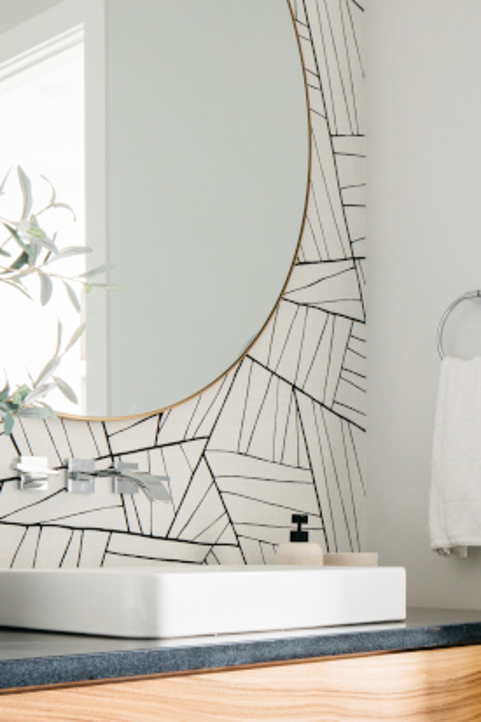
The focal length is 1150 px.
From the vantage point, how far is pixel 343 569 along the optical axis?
5.11ft

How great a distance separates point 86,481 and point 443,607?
88cm

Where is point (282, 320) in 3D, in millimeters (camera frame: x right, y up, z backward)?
(78, 74, -2215)

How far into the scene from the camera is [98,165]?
1.88 m

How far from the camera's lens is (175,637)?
4.22 feet

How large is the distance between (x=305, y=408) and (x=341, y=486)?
0.19m

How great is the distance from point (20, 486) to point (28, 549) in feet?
0.35

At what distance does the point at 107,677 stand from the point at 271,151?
1309 mm

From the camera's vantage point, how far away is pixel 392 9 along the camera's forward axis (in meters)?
2.46

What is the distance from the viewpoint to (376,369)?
2397 millimetres

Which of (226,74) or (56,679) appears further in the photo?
(226,74)

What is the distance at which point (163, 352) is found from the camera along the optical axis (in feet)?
6.40

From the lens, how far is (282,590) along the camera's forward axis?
57.0 inches

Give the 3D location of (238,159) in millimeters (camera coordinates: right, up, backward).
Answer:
(-6, 366, -2149)

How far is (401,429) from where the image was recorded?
2.34 metres

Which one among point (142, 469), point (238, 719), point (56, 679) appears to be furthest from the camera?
point (142, 469)

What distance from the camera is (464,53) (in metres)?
2.32

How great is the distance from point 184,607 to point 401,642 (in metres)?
0.36

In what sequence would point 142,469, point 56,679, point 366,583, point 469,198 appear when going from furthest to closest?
point 469,198, point 142,469, point 366,583, point 56,679

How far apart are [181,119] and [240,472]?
25.0 inches

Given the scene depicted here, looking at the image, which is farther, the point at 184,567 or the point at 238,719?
the point at 184,567

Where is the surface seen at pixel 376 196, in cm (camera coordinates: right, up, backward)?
(28, 34, -244)

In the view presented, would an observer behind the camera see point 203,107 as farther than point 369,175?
No
